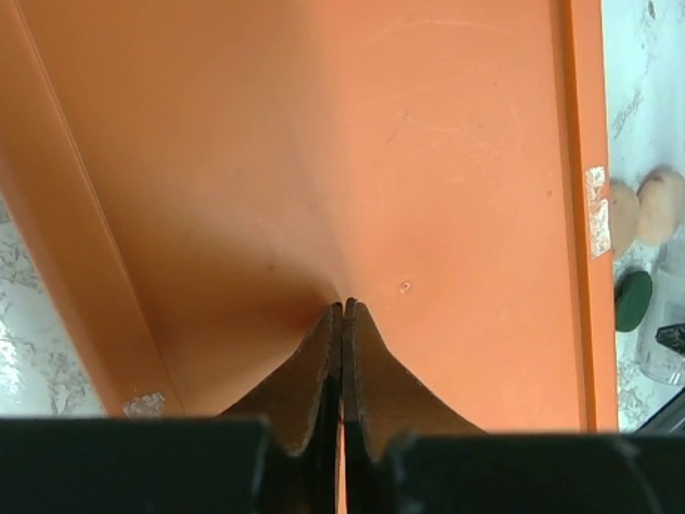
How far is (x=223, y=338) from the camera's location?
136mm

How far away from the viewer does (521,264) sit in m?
0.18

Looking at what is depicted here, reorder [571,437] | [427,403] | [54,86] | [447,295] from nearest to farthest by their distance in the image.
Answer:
[571,437]
[427,403]
[54,86]
[447,295]

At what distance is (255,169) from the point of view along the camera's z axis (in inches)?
5.10

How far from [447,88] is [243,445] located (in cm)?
13.2

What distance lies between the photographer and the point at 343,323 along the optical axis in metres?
0.13

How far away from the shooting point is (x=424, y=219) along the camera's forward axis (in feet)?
0.52

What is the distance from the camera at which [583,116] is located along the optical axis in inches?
6.76

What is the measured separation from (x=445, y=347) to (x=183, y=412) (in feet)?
0.26

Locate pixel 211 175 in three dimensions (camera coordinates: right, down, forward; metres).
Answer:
(-0.028, -0.018, 0.124)

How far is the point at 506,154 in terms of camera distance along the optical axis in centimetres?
16.6

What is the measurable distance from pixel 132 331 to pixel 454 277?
91mm

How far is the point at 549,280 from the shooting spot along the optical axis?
0.625ft

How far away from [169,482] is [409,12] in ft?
0.43

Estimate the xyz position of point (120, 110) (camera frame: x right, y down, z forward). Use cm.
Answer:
(-4.3, -2.9, 11.2)

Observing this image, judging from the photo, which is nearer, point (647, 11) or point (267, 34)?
point (267, 34)

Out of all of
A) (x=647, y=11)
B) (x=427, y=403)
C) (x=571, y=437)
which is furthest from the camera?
(x=647, y=11)

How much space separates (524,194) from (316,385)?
10.9cm

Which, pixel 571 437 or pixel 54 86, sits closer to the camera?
pixel 571 437

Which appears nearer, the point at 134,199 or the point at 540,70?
the point at 134,199

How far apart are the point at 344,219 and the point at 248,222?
26 mm

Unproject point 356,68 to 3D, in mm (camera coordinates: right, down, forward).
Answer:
(3, -44, 136)

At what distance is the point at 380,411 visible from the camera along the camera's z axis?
82 mm
